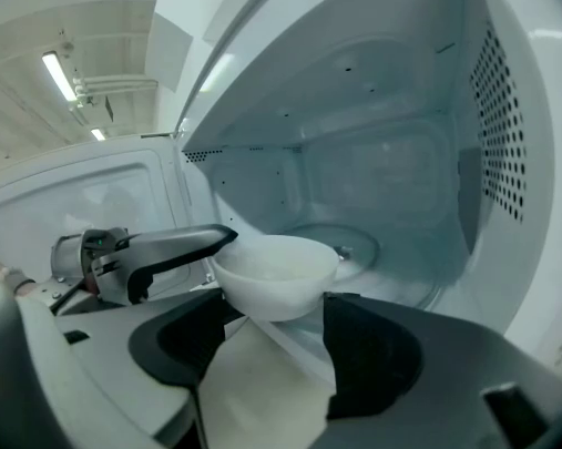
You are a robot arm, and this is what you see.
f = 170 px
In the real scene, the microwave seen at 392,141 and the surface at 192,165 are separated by 30.9 cm, point to point.
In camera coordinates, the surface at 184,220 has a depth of 21.7 cm.
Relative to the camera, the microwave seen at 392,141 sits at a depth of 22.1 cm.
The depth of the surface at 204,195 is 22.5 cm.
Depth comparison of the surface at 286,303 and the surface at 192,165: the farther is the surface at 192,165.
